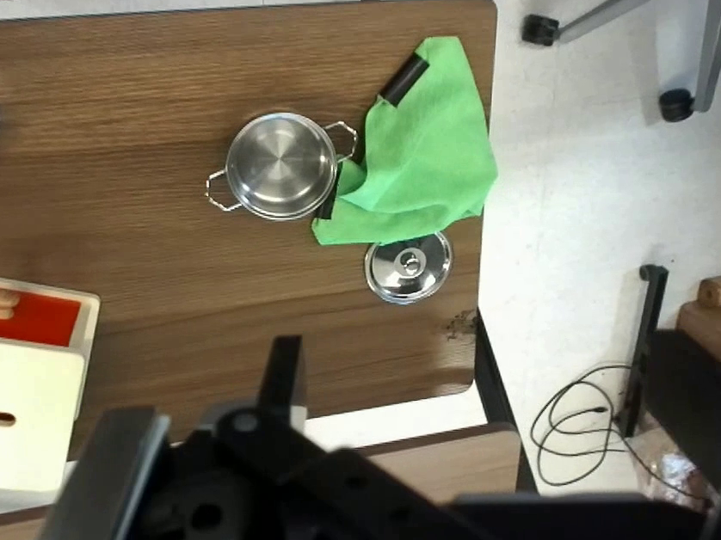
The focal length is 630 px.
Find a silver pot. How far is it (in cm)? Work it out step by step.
Location: (281, 156)
Opposite edges: (272, 219), (290, 113)
Size in the image = sqrt((290 - 272)^2 + (219 - 113)^2) = 108 px
Real size ≈ 10.0 cm
Distance from the camera = focal length * real size / size in the image = 630 * 10.0 / 108 = 58.3 cm
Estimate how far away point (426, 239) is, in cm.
66.5
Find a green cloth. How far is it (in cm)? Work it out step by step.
Location: (419, 184)
Opposite edges: (364, 128), (487, 190)
Size in the image = sqrt((487 - 364)^2 + (190 - 128)^2) = 138 px
Real size ≈ 13.4 cm
Distance from the camera = focal length * real size / size in the image = 630 * 13.4 / 138 = 61.2 cm
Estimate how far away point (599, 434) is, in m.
1.961
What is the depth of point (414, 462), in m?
0.690
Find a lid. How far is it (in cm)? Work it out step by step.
Location: (408, 266)
Opposite edges: (367, 279), (452, 262)
Size in the image = sqrt((452 - 367)^2 + (279 - 262)^2) = 87 px
Real size ≈ 9.4 cm
Distance from the camera = focal length * real size / size in the image = 630 * 9.4 / 87 = 68.1 cm
